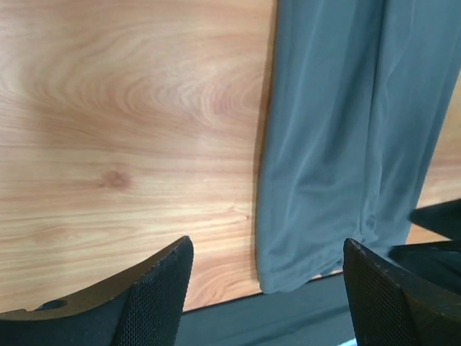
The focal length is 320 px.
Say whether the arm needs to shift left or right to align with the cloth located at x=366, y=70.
Right
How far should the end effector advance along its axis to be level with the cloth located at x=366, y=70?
158 mm
